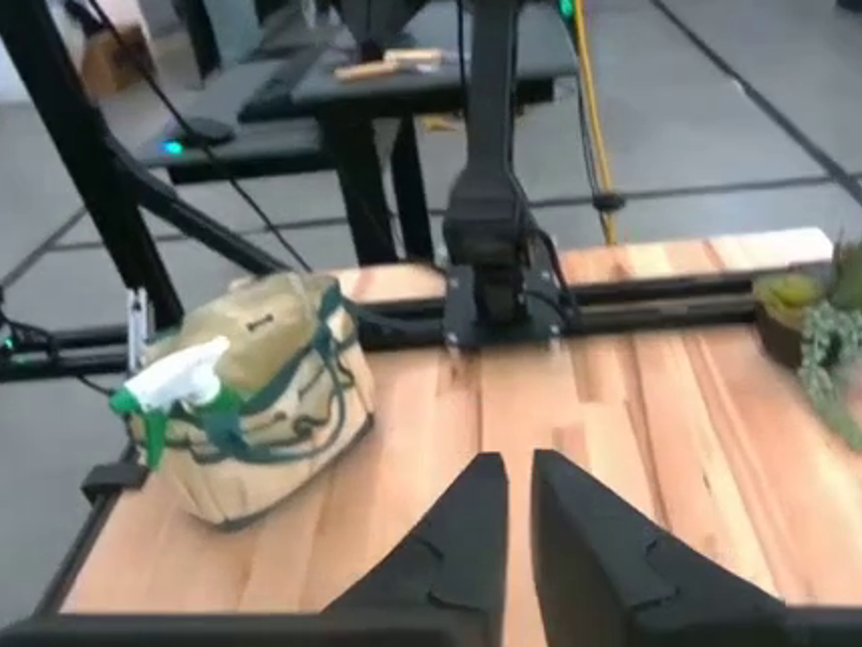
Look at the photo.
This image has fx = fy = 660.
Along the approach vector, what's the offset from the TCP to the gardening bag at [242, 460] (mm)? 334 millimeters.
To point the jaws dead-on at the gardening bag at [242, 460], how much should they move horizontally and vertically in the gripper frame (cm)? Left by 17.1 centimeters, down by 18.0 centimeters.
